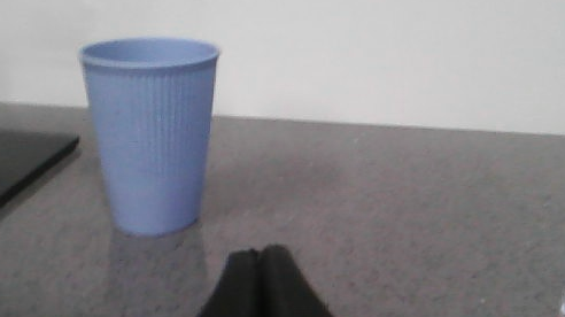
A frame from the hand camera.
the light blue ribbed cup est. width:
6.5 cm.
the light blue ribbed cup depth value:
30.4 cm.
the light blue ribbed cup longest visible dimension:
13.0 cm.
